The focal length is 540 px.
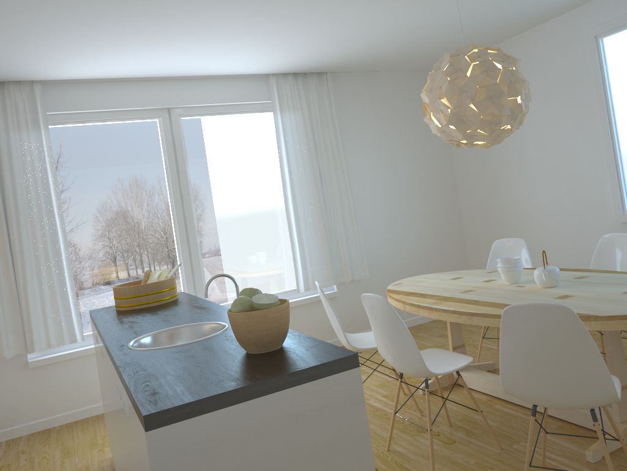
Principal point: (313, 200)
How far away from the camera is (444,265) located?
19.5 feet

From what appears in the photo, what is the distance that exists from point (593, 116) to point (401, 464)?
327 centimetres

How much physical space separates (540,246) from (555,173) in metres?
0.74

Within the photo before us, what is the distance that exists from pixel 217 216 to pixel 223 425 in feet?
12.2

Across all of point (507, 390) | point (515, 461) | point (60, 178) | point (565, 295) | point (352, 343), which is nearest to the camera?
point (507, 390)

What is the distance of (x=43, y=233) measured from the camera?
4215mm

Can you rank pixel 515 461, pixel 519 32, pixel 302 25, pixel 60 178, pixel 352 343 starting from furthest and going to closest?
pixel 519 32 > pixel 60 178 > pixel 302 25 > pixel 352 343 > pixel 515 461

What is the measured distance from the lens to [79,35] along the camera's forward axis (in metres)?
3.48

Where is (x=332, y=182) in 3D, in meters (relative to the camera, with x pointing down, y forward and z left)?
(-0.19, 5.36, -0.18)

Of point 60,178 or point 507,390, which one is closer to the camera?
point 507,390

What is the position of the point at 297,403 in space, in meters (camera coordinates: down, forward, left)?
(0.55, 1.47, 0.04)

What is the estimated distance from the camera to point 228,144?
5104 mm

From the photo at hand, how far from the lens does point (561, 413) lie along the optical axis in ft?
9.89

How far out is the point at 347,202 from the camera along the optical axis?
5.43m

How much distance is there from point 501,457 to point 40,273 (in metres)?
3.45

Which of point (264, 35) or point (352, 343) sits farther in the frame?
point (264, 35)

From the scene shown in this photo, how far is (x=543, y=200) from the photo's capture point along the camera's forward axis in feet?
16.6

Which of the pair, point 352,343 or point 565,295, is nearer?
point 565,295

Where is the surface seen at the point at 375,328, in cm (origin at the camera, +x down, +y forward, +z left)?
(67, 288, -33)

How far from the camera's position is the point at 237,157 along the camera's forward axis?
202 inches

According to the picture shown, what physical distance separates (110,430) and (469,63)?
2.84m

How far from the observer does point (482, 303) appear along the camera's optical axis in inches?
117

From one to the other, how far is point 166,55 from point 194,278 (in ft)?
6.38
